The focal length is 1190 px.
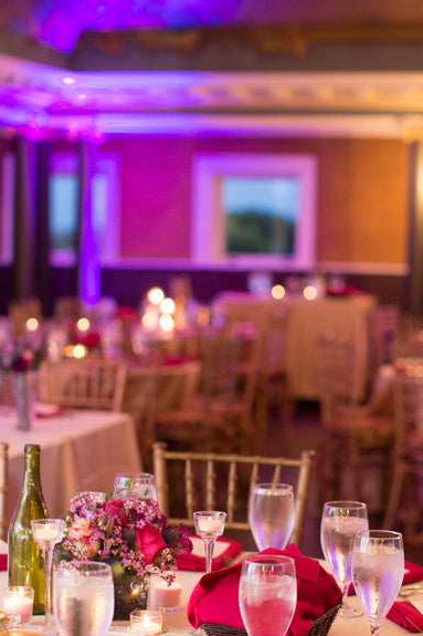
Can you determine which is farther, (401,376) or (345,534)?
(401,376)

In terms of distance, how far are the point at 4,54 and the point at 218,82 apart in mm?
2273

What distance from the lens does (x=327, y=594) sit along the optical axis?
1997mm

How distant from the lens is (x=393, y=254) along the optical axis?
583 inches

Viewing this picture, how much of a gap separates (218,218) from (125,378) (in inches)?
388

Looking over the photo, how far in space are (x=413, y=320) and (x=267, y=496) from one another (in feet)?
33.2

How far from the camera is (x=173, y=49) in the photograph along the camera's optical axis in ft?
41.1

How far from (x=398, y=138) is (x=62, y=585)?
1341cm

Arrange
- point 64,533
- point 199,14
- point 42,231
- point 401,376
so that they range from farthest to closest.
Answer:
point 42,231
point 199,14
point 401,376
point 64,533

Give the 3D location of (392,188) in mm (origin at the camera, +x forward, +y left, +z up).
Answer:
(14732, -2246, 1601)

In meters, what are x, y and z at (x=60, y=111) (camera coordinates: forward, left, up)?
(13.69, 1.71, 2.34)

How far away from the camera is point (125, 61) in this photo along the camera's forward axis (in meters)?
12.8

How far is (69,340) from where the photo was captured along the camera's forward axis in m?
8.09

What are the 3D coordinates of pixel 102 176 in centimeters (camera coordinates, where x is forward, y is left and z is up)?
(1567, 142, 184)

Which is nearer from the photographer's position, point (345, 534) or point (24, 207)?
point (345, 534)

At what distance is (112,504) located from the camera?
203cm

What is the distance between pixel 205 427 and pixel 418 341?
2436 millimetres

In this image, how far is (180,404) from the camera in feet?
25.3

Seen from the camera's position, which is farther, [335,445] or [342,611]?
[335,445]

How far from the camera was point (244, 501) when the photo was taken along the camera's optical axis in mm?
6917

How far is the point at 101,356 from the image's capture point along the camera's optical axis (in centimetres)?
789

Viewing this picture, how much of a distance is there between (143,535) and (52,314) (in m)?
13.0

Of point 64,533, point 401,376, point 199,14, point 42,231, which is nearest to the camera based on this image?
point 64,533
